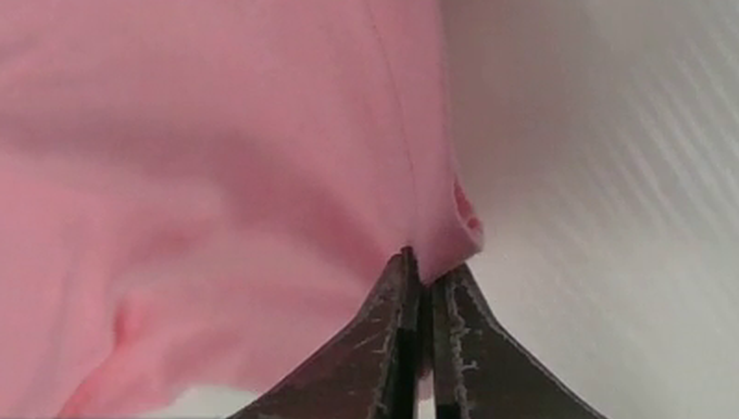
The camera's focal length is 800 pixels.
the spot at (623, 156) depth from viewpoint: 0.181 metres.
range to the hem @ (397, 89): 0.183 metres.
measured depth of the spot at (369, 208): 0.194 metres.
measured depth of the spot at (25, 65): 0.216 metres.
